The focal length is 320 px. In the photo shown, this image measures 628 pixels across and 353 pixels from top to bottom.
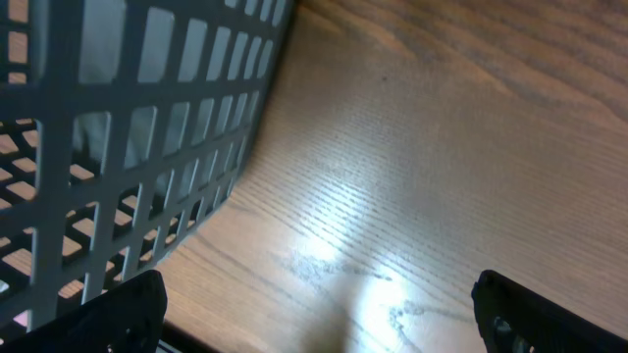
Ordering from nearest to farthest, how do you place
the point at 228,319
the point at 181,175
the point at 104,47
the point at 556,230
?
the point at 181,175
the point at 556,230
the point at 104,47
the point at 228,319

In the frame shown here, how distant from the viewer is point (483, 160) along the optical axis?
0.25 m

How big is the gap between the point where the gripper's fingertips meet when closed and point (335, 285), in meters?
0.23

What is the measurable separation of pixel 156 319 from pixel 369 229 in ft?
0.71

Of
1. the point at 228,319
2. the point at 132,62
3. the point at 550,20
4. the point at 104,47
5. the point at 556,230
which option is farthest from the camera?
the point at 228,319

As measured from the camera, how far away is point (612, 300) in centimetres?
24.6

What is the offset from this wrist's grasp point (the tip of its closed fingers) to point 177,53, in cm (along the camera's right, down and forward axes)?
(-5.4, -8.3, 3.0)

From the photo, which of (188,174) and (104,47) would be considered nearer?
(188,174)

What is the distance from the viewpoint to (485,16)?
0.730ft

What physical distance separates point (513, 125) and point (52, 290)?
28.2 centimetres

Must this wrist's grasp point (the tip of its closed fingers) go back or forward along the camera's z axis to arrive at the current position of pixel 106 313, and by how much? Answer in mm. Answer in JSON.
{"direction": "back", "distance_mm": 21}

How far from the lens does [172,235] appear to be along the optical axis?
0.20 meters

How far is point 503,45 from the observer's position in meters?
0.22

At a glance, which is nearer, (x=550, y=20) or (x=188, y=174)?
(x=188, y=174)

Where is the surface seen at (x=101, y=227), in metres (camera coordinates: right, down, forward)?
(-0.085, 0.020, 0.126)

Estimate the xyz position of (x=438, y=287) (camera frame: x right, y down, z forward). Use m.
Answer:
(0.110, 0.099, 0.285)

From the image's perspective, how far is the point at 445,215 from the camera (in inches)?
10.48

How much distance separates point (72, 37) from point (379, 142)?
21.8 cm

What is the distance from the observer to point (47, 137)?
3.46 inches

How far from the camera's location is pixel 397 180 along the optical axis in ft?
0.89

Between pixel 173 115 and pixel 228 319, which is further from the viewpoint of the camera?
pixel 228 319

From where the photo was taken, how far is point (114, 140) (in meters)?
0.11

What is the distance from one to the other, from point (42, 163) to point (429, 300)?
0.29 meters

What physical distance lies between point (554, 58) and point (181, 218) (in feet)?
0.89

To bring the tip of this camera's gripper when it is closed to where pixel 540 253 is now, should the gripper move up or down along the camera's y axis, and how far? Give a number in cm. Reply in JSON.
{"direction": "down", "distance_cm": 2.7}

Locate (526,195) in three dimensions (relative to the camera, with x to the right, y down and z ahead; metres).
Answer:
(0.163, 0.014, 0.245)

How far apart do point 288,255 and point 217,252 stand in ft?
0.28
